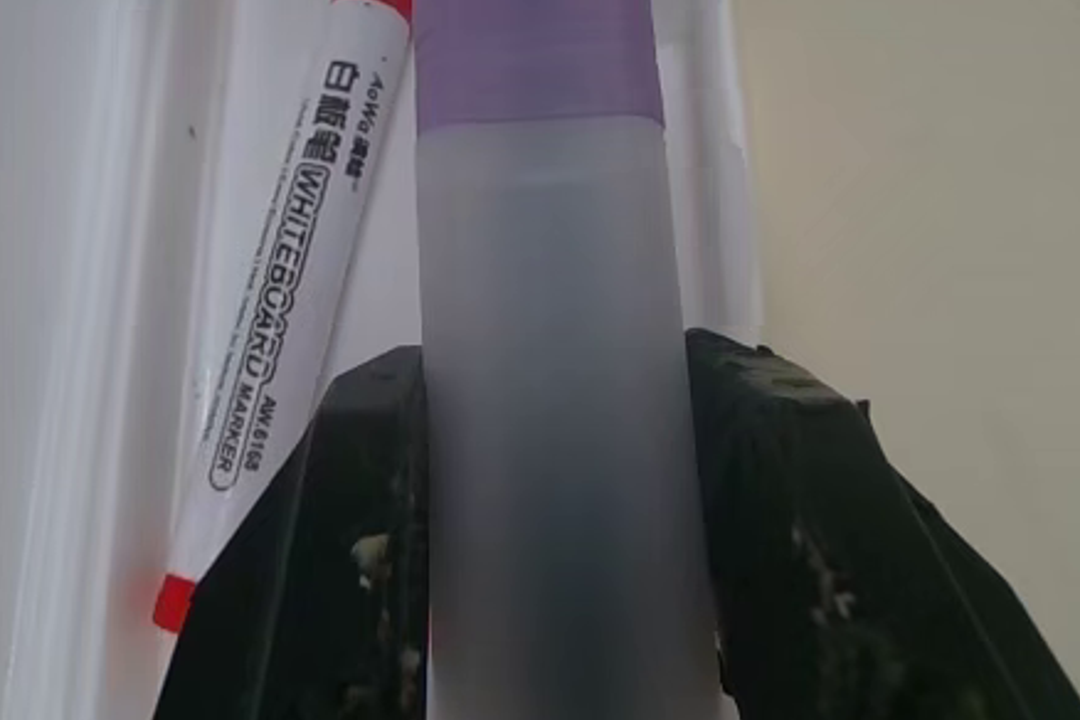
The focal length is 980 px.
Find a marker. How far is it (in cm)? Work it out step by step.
Pixel: (270, 378)
Opposite edges: (263, 228), (351, 254)
Span in the image = √((351 - 263)² + (254 - 228)²) = 92 px
Real span ≈ 1.3 cm
Distance from the camera = focal length · real span / span in the image = 980 · 1.3 / 92 = 13.8 cm
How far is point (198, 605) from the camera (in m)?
0.064
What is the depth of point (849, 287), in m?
0.127
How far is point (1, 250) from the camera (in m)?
0.137
